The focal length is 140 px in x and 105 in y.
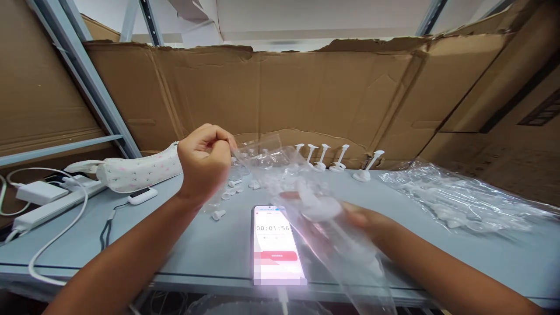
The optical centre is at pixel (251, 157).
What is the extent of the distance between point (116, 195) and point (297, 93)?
64.2cm

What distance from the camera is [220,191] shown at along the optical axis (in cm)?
37.7

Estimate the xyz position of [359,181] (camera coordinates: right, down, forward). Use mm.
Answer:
(357, 104, 458)

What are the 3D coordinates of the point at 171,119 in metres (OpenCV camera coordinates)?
(-0.276, -0.175, 0.477)

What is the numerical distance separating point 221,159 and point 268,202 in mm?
263

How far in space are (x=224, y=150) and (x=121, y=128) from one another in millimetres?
528

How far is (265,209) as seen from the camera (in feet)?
1.02

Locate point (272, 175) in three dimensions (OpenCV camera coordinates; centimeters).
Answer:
(6.5, 7.5, 44.4)

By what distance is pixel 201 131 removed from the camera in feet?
0.48

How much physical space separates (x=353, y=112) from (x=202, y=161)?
0.52m

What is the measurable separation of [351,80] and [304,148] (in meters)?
0.29

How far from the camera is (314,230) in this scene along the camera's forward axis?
0.17m

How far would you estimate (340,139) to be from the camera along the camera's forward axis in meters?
0.49

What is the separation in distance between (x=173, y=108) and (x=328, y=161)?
0.60 meters

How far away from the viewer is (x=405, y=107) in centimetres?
41.1

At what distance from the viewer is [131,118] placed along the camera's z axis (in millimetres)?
475

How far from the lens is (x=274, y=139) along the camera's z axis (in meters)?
0.52

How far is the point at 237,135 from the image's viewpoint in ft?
1.64

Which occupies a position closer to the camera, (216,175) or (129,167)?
(216,175)
